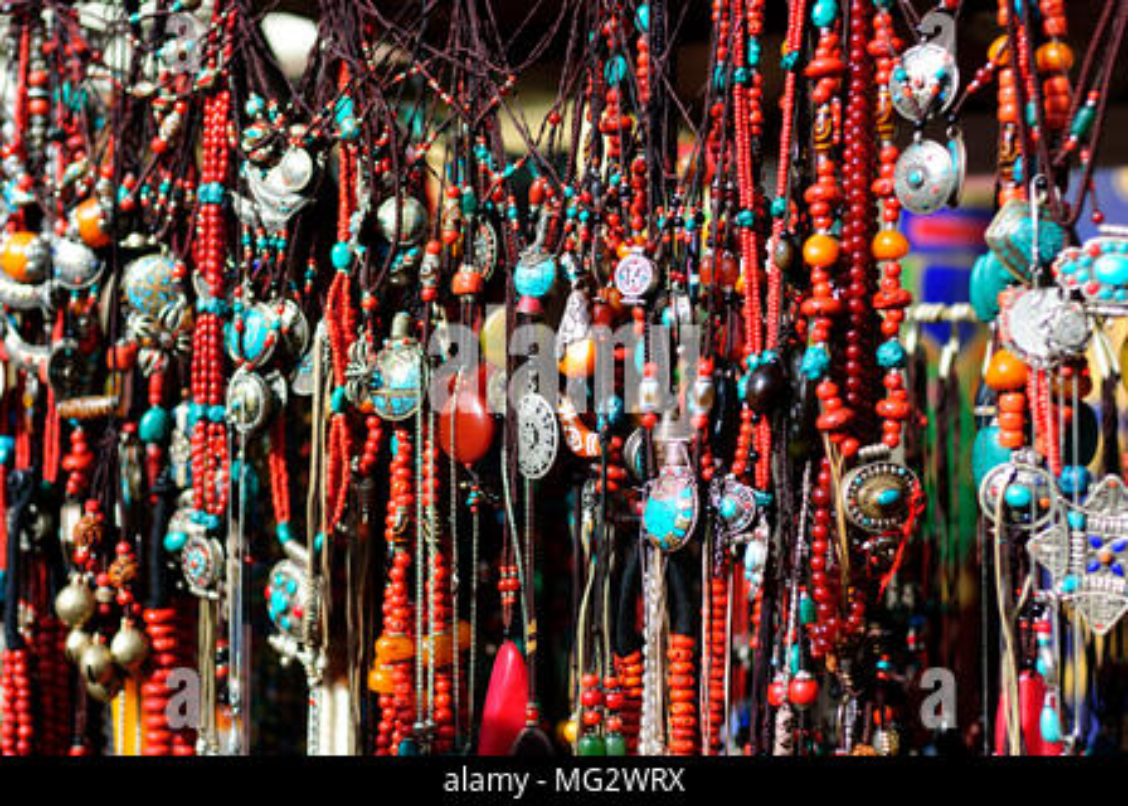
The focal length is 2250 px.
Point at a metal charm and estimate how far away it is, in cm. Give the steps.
Position in the image: (671, 497)
Edge pixels: (668, 421), (668, 552)
Size in the image = 552 - 421 = 131 px
Physical size ~ 5.8 cm
Depth = focal length * physical size / size in the image = 2250 * 5.8 / 131 = 99.6 cm
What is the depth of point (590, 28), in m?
1.065
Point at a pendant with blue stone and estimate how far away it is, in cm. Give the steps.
Position in the image: (877, 492)
Edge pixels: (877, 532), (879, 447)
Size in the image = sqrt((879 - 877)**2 + (532 - 447)**2) = 85 px
Physical size ~ 3.7 cm
Depth = focal length * physical size / size in the image = 2250 * 3.7 / 85 = 97.9 cm
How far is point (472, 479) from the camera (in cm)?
108.3
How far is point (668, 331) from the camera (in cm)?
102.0
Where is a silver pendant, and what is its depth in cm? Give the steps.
Position in the image: (293, 603)
Edge pixels: (293, 542), (293, 656)
Size in the image = 656 - 542 = 114 px
Physical size ~ 5.6 cm
Depth = focal length * physical size / size in the image = 2250 * 5.6 / 114 = 110.5 cm
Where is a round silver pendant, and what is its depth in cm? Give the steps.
Position in the image: (535, 437)
Edge pixels: (535, 394), (537, 477)
Size in the image = sqrt((537 - 535)**2 + (477 - 394)**2) = 83 px
Physical size ~ 3.9 cm
Depth = focal length * physical size / size in the image = 2250 * 3.9 / 83 = 105.7 cm
